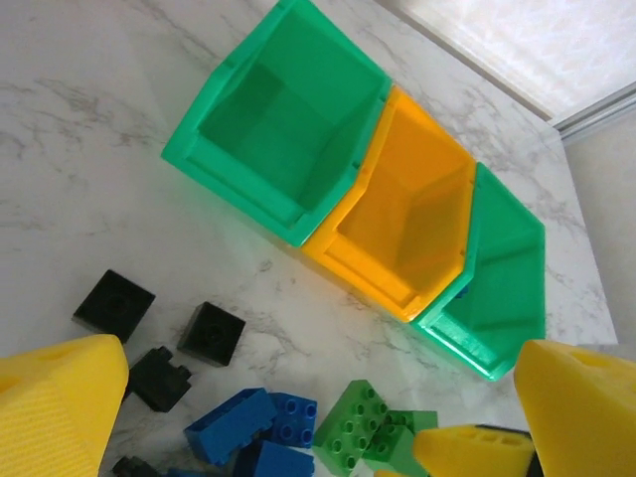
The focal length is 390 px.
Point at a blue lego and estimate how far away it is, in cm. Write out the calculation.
Pixel: (261, 459)
Edge pixels: (238, 458), (312, 458)
Size in pixels = 312 − 238 = 74 px
Actual size ≈ 4.7 cm
Depth = focal length × actual size ÷ size in pixels = 390 × 4.7 ÷ 74 = 24.8 cm
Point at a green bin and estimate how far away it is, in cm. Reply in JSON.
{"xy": [274, 133], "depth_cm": 36.1}
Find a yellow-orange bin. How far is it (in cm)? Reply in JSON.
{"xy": [394, 238], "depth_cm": 40.3}
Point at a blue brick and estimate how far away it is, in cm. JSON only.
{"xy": [226, 429], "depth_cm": 22.6}
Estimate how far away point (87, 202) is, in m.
0.254
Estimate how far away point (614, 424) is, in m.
0.065
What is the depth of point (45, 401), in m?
0.070
